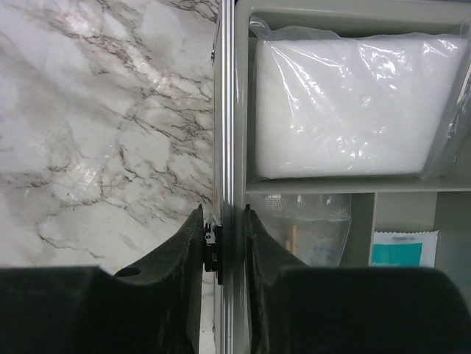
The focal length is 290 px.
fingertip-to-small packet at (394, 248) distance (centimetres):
17.4
